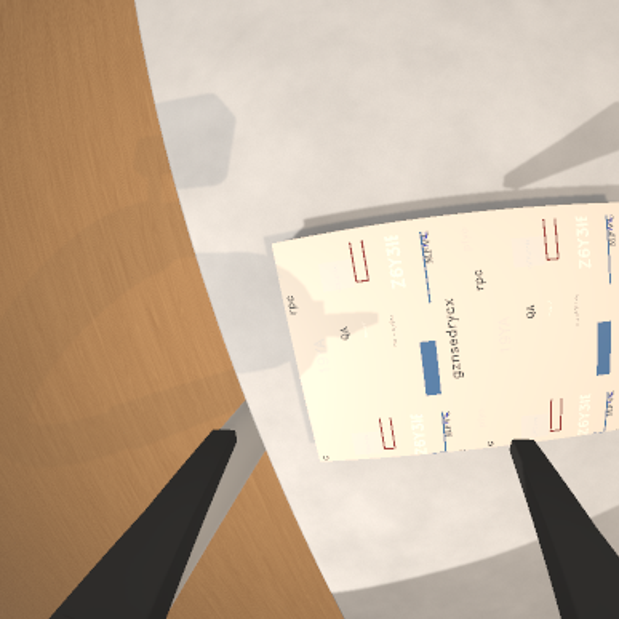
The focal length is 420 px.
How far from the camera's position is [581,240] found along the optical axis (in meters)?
0.19

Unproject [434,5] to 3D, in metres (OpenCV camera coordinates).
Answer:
(0.065, -0.181, 0.197)

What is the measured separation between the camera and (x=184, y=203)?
0.26 metres

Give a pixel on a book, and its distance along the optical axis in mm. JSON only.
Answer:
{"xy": [464, 328], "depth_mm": 213}

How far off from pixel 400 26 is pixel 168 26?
153 millimetres

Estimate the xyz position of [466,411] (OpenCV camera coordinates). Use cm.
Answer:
(8.9, 5.7, 22.3)

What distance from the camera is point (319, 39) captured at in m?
0.22

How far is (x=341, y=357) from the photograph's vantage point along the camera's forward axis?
23.4 cm

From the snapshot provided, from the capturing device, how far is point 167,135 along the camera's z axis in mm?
254

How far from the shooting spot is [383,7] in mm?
205

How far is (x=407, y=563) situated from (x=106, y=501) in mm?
1574

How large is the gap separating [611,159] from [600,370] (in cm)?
12.5

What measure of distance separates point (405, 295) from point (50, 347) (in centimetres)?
148.2

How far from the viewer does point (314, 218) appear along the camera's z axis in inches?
9.61

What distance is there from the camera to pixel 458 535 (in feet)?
0.88
